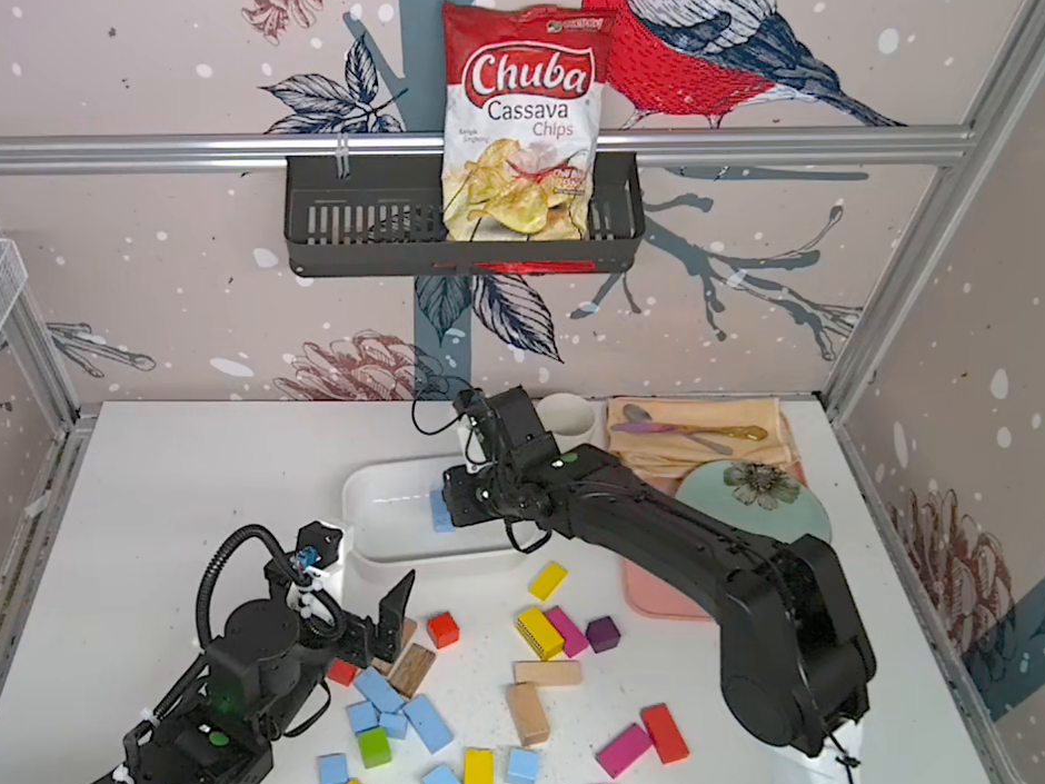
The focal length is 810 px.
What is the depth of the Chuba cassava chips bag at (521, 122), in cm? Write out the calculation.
True size ≈ 16.6 cm
Edge pixels: (443, 120), (599, 124)
Size in pixels = √((599 - 443)² + (124 - 120)²) = 156 px
Distance = focal length × true size / size in pixels = 810 × 16.6 / 156 = 86.2 cm
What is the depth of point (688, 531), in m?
0.620
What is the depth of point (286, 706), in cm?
66.1
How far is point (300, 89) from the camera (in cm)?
91.9
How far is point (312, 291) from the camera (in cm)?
112.5
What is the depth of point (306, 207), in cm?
95.0
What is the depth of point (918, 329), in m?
1.127
